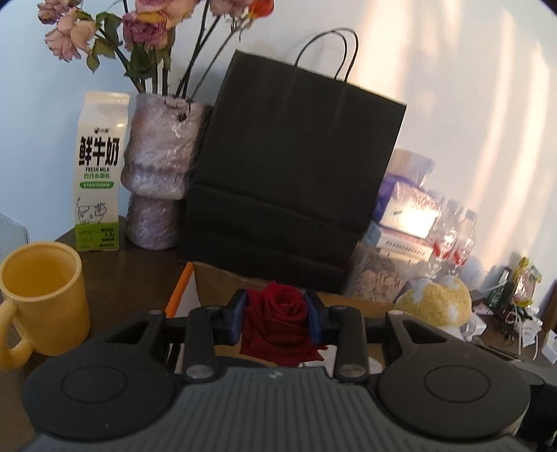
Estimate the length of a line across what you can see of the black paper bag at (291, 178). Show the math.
True span ≈ 25.3 cm
Opposite edges: (201, 150), (374, 205)
Apparent span = √((374 − 201)² + (205 − 150)²) = 182 px
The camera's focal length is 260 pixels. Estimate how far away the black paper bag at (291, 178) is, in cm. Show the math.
Depth = focal length × true span / apparent span = 260 × 25.3 / 182 = 36.1 cm
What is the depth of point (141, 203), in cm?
36.3
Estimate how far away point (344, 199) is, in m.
0.35
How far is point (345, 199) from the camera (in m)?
0.35
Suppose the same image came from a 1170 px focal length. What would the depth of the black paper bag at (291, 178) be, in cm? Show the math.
Depth = focal length × true span / apparent span = 1170 × 25.3 / 182 = 162.6 cm
